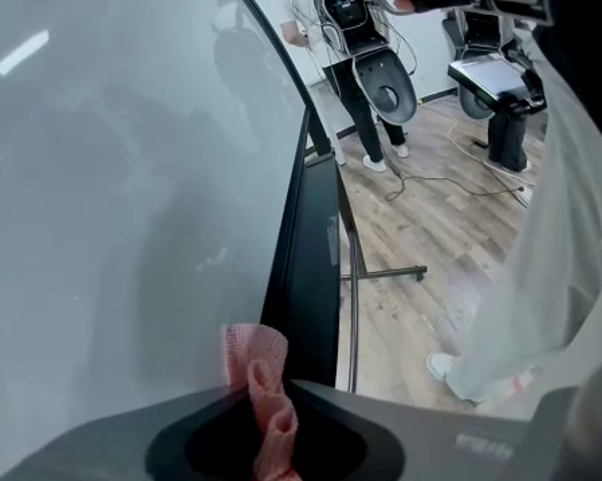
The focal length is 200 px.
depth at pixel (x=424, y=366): 0.663 metres
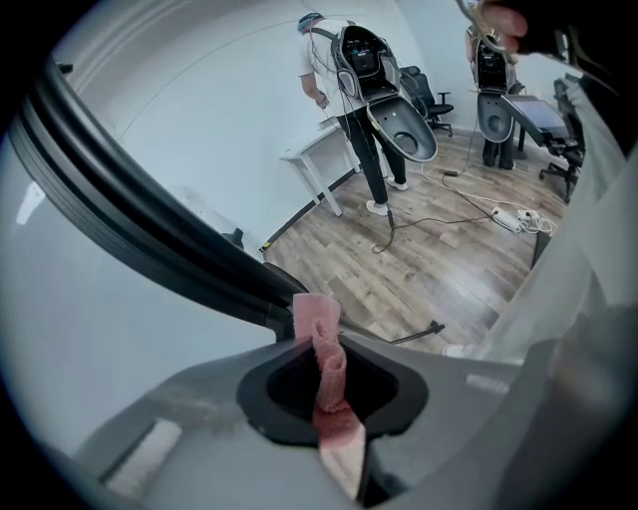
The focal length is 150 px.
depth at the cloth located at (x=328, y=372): 0.073 metres
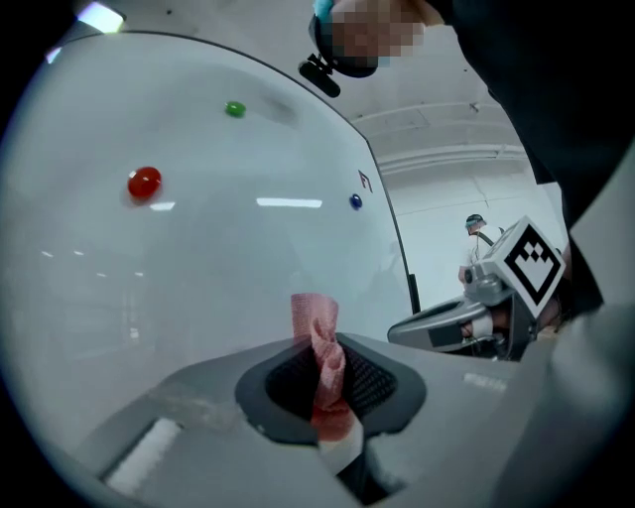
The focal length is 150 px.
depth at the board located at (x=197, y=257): 0.109 metres
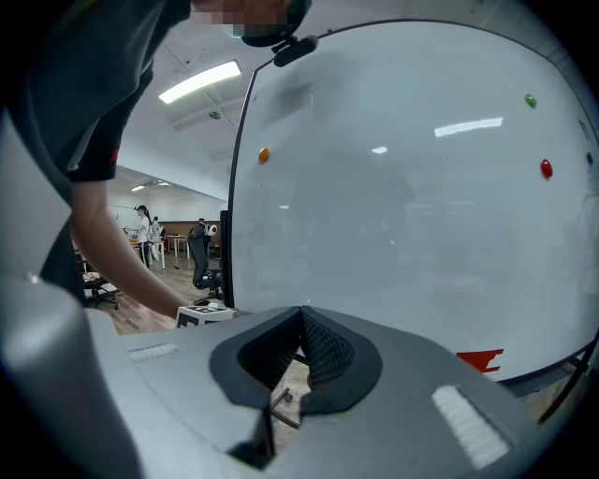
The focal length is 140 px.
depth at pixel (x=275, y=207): 0.268 metres
